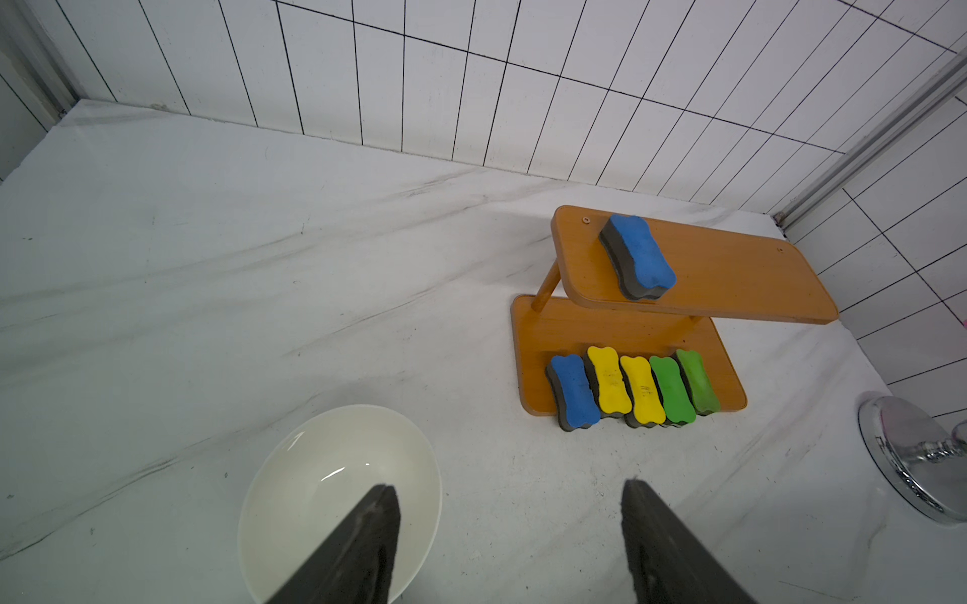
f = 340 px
The lateral shift required before the jaws line up with the white bowl at (313, 486) is 148 millimeters left.
The white bowl at (313, 486) is at a depth of 267 millimeters.
